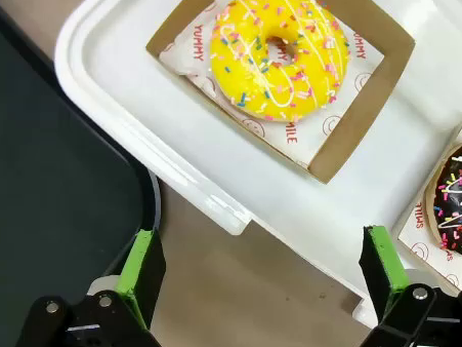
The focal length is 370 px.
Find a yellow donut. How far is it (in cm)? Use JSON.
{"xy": [270, 90], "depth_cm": 22.4}
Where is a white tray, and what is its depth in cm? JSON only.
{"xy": [143, 106], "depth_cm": 23.2}
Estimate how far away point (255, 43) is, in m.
0.223
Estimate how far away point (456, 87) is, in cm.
30.0
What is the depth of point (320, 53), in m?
0.234
